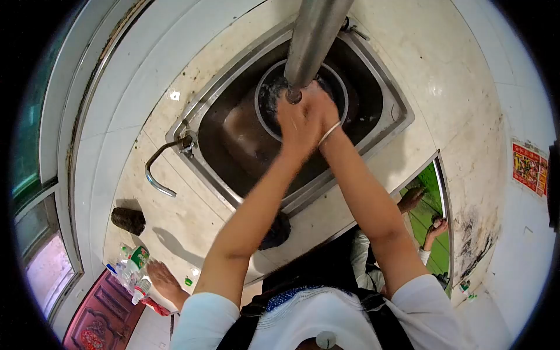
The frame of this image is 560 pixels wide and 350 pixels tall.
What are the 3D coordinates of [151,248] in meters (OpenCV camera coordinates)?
(-0.507, 0.234, 0.501)

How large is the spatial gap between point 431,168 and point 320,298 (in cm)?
58.7

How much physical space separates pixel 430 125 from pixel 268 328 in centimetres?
56.4

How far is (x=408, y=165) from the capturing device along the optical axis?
1.293ft

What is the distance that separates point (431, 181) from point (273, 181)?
638mm

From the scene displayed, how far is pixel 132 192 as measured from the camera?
0.43 meters

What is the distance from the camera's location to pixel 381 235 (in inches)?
10.36

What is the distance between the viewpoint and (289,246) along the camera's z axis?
48.5 centimetres

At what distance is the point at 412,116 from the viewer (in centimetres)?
34.2

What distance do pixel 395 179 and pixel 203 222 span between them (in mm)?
531

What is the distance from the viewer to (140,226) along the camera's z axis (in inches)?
17.54

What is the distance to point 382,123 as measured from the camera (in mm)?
373

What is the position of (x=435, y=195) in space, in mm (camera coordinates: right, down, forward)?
(602, 39, 549)

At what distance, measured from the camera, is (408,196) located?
688 millimetres

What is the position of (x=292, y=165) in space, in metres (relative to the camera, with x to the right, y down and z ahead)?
(0.009, -0.033, 0.288)

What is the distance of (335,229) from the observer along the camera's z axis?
47.0 centimetres
